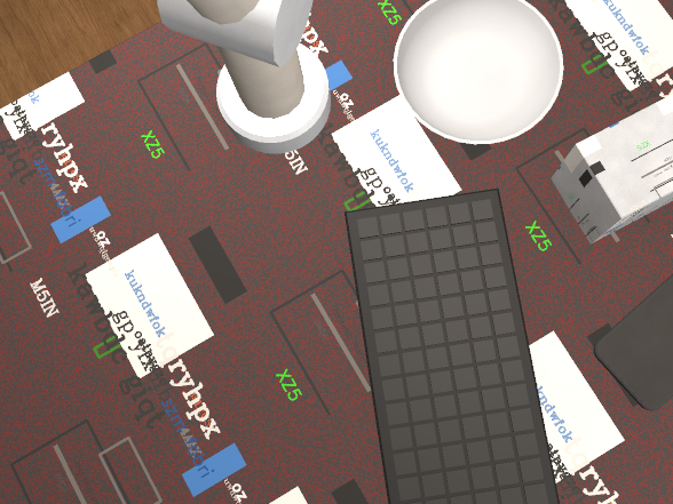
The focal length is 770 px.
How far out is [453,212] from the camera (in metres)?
0.627

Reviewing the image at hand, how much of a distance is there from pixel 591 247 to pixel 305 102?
26.6 cm

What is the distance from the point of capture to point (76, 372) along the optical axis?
0.635 meters

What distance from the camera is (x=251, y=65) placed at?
538 millimetres

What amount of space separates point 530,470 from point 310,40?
0.409 meters

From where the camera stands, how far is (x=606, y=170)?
555mm

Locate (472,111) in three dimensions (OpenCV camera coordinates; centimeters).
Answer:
(11.7, -12.1, 65.7)

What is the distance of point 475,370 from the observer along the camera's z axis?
23.71 inches

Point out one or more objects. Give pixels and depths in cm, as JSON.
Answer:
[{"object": "box", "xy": [657, 156], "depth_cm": 55.5}, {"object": "keyboard", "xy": [457, 404], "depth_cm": 59.8}, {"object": "bowl", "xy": [478, 65], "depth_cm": 66.6}]

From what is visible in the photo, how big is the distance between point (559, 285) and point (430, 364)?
5.01 inches

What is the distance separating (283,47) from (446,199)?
0.207m

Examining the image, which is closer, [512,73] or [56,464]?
[56,464]

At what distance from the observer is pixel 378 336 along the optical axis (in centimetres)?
60.9

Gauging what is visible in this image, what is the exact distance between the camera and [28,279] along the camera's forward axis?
65.4 centimetres

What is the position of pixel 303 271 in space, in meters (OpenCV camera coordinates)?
(-0.027, 0.016, 0.641)

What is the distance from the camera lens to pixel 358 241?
62.9 cm
